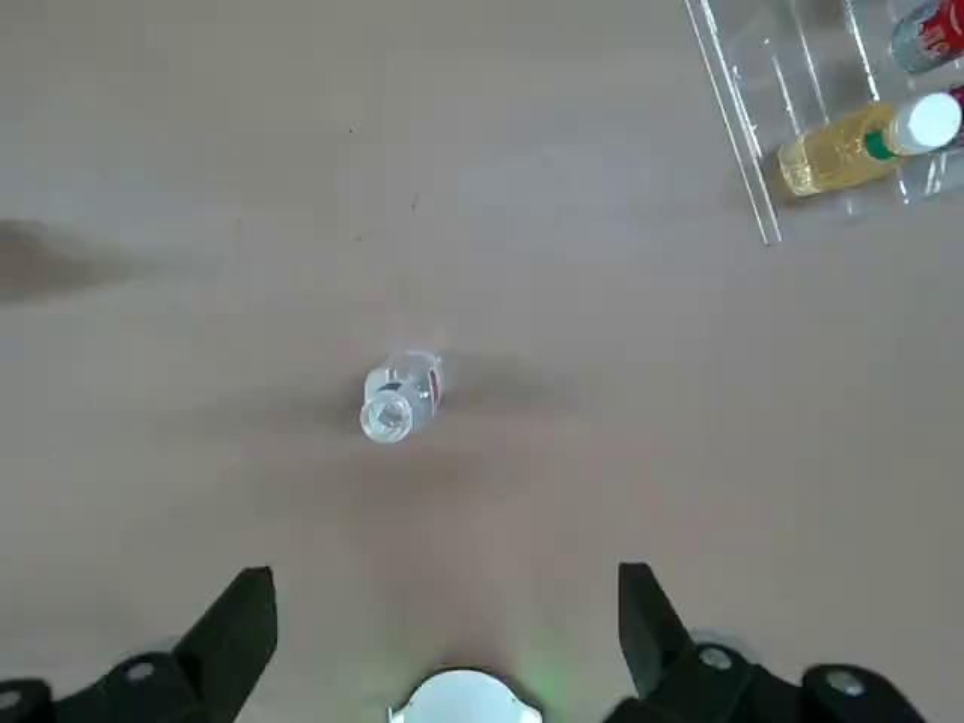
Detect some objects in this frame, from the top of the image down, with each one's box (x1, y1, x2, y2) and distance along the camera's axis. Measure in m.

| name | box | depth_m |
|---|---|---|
| clear plastic bin | [687, 0, 964, 244] | 0.587 |
| white rounded object | [890, 92, 962, 155] | 0.424 |
| yellow liquid bottle | [777, 93, 961, 197] | 0.469 |
| clear plastic bottle | [360, 351, 443, 444] | 0.495 |

